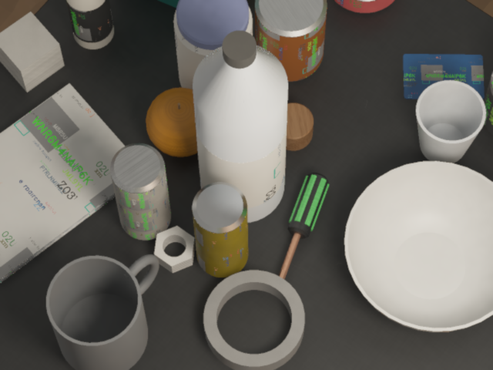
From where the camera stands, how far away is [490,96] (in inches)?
67.39

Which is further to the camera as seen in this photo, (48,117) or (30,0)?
(30,0)

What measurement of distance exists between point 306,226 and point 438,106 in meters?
0.190

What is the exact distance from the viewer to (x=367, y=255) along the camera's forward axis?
1.693 metres

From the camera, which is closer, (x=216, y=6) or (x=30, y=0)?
(x=216, y=6)

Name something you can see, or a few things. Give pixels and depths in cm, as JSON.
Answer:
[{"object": "block", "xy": [29, 52], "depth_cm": 175.2}, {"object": "can", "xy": [221, 229], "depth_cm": 158.4}]

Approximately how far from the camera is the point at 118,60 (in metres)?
1.804

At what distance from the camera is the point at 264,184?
165.1 cm

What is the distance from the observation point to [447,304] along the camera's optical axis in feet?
5.533

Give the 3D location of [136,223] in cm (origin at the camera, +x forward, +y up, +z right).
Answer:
(167.5, -3.8, -11.0)

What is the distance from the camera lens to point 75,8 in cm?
173.1

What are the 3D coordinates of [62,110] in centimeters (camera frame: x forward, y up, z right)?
(177.1, 7.9, -19.6)

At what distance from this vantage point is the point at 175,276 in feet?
5.600

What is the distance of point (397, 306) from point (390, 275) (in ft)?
0.125

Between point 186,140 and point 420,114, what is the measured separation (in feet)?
0.799

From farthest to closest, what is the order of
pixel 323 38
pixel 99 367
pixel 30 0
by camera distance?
pixel 30 0 → pixel 323 38 → pixel 99 367

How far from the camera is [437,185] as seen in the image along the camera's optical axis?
170.6 cm

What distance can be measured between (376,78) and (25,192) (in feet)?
1.293
